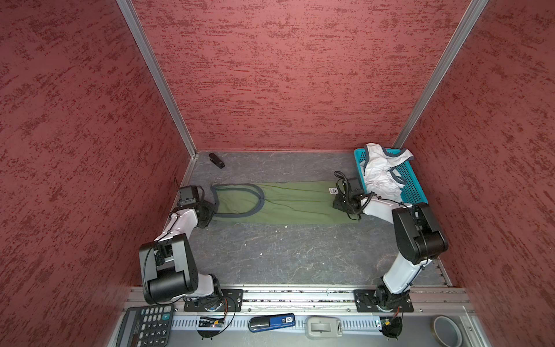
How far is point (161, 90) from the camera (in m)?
0.948
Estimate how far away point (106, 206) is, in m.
0.658
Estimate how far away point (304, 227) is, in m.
0.944
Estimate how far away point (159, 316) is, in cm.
70.6
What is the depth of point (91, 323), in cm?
61.5
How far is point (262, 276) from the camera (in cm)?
81.2
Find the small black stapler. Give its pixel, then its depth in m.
(213, 157), 1.171 m
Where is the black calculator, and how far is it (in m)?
(141, 324), 0.684 m
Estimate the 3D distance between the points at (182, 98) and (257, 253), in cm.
80.1
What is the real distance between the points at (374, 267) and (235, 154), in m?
0.899
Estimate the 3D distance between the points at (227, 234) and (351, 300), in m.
0.555
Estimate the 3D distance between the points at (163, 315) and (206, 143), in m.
0.836
